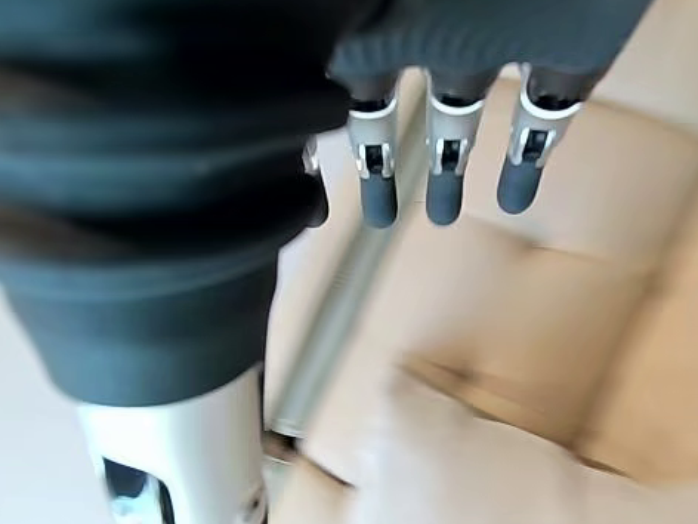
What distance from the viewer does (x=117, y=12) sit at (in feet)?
0.15

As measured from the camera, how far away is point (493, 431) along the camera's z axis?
0.53m

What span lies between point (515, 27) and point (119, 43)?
0.06 m

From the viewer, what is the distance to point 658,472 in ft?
1.21

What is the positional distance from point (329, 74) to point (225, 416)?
0.05 meters

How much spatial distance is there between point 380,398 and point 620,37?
57.5 centimetres

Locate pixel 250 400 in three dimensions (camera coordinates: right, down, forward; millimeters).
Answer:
(-15, 21, 70)

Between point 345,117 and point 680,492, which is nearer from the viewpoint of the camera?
point 345,117

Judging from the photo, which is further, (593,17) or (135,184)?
(593,17)

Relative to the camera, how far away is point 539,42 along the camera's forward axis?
2.98 inches

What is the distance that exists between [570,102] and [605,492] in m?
0.40

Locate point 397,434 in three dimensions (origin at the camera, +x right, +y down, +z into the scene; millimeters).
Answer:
(61, 217, 569)

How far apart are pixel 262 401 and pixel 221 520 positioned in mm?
20

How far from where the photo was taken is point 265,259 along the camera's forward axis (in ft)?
0.20

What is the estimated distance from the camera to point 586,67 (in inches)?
3.24

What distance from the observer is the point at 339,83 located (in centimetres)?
6.9

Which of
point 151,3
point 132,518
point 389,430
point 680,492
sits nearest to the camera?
point 151,3

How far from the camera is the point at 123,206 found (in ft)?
0.17

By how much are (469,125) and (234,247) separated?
11.7cm

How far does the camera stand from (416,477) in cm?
52.7

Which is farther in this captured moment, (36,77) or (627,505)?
(627,505)

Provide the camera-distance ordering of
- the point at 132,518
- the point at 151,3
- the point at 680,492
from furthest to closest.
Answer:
the point at 680,492 > the point at 132,518 > the point at 151,3

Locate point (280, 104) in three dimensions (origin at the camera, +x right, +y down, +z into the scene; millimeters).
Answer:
(-8, -18, 56)
